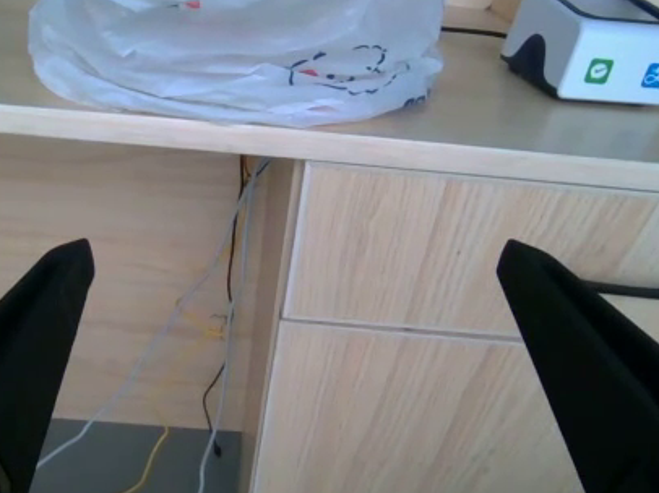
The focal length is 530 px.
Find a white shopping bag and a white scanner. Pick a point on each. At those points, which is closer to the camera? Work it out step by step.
White shopping bag: at (228, 41), depth ≈ 26.4 cm
White scanner: at (601, 44), depth ≈ 36.6 cm
Comparison: 26.4 < 36.6
Closer: white shopping bag
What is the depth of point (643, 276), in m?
0.350
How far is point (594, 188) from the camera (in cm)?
30.8
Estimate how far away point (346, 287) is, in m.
0.368
